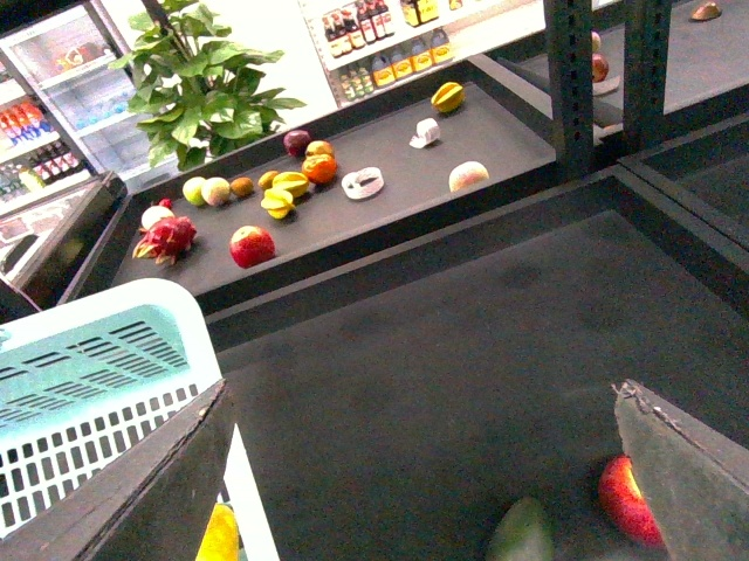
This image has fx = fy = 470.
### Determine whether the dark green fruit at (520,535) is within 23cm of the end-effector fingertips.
no

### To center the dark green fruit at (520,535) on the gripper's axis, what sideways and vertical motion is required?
right 12.4cm and down 34.0cm

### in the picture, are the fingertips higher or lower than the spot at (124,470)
higher

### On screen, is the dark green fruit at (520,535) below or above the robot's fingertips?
below

